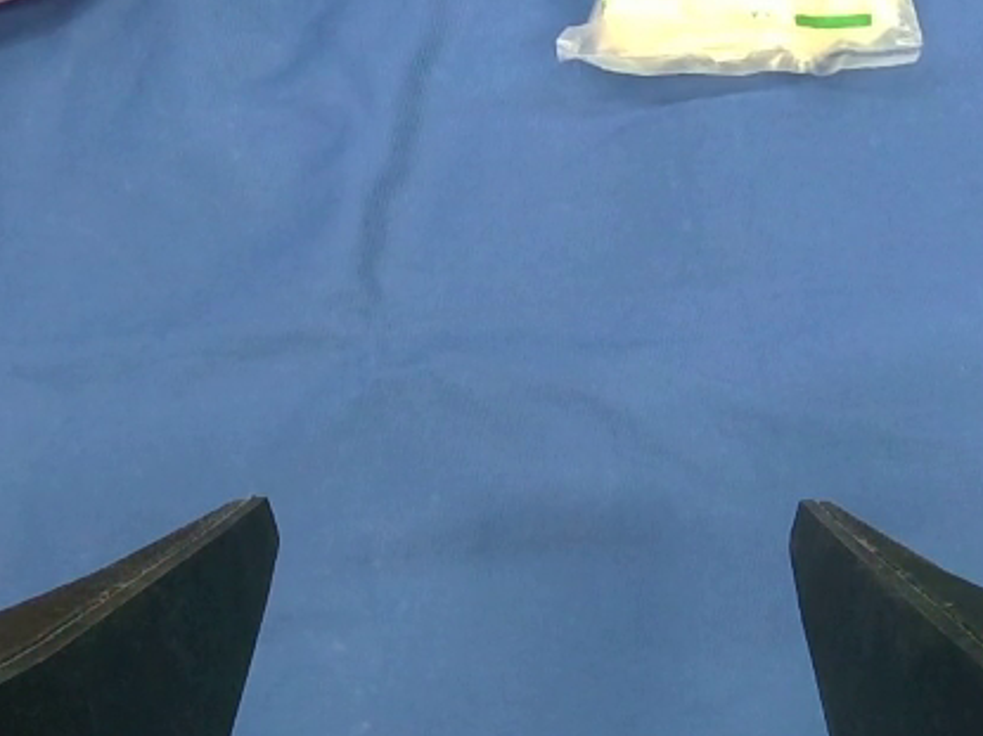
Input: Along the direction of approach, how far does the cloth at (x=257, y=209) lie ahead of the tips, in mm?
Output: Roughly 130 millimeters.
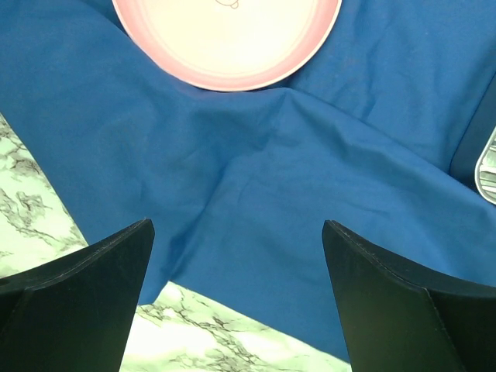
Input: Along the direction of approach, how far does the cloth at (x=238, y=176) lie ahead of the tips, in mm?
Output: Roughly 121 millimeters.
